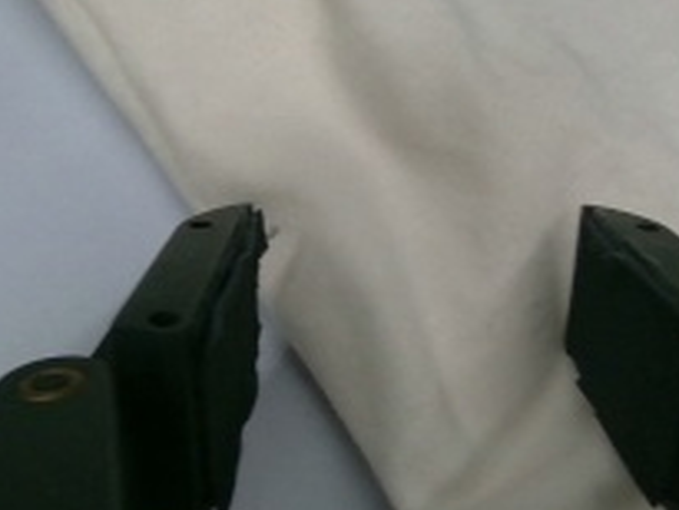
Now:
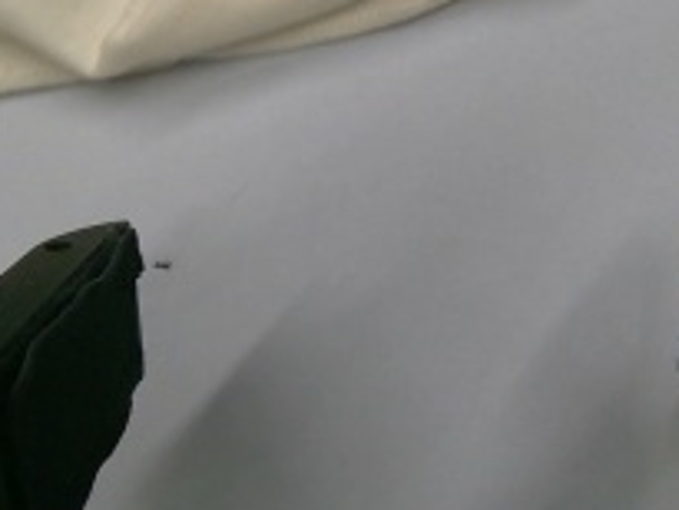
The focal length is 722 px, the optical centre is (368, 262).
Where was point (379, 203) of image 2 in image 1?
[489, 48]
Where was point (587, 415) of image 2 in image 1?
hidden
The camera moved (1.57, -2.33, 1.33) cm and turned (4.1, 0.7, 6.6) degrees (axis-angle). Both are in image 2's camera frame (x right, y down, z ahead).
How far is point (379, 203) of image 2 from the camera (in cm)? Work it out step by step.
Same point in image 1: (489, 48)
Lens distortion: small
Without the rotation = (489, 48) rotated by (-4.1, -0.7, -6.6) degrees = (456, 92)
Parallax in y = 92 − 203 = -111 px
Pixels from centre = 92 − 262 = -170 px
Depth = (focal length × move down − pixels from centre × move ahead) / parallax = (722 × (-2.33) − (-170) × 1.33) / (-111) = (-1682.26 − (-226.1)) / (-111) = -1456.16 / (-111) = 13.1 cm
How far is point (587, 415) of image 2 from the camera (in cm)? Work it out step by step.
Same point in image 1: hidden, so can't triangulate
Depth ≈ 11.2 cm
